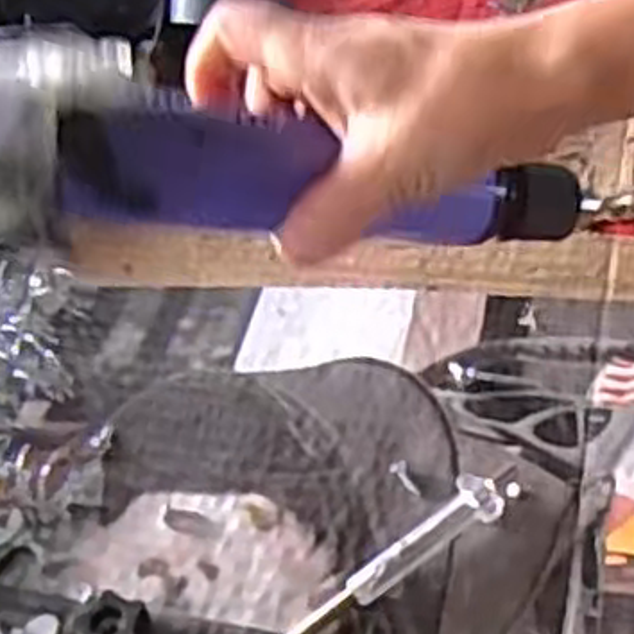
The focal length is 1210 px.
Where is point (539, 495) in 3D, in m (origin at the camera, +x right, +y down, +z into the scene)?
(0.076, 0.060, 0.415)

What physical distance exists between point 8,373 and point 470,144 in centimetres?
21.3

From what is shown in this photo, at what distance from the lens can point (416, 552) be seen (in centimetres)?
39.8

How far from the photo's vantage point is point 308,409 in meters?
0.455

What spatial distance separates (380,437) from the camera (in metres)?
0.440

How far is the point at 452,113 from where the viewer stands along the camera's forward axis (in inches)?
14.10

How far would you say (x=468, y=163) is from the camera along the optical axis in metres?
0.368

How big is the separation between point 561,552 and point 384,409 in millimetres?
86

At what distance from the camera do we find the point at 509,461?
16.72 inches

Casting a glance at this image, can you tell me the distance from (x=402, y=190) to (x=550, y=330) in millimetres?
121

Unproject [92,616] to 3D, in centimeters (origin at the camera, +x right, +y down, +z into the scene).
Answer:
(-6.7, 9.0, 39.1)

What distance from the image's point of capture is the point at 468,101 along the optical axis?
356 mm

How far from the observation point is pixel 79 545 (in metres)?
0.429

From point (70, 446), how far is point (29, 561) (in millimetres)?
47

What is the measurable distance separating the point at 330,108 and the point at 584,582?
6.71 inches

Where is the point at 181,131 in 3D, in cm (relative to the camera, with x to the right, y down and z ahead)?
(-4.1, -5.7, 36.8)

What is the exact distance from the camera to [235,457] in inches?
17.39
